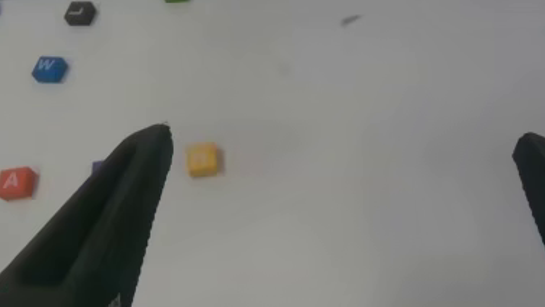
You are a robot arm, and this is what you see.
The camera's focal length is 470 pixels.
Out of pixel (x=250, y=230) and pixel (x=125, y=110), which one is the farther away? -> pixel (x=125, y=110)
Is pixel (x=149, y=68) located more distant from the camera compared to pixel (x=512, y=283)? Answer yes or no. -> yes
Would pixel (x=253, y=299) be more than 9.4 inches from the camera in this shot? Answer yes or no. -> yes
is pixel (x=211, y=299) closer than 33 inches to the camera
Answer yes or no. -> yes
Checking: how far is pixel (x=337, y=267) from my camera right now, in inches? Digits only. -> 16.6
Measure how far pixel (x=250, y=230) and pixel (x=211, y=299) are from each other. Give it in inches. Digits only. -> 2.8
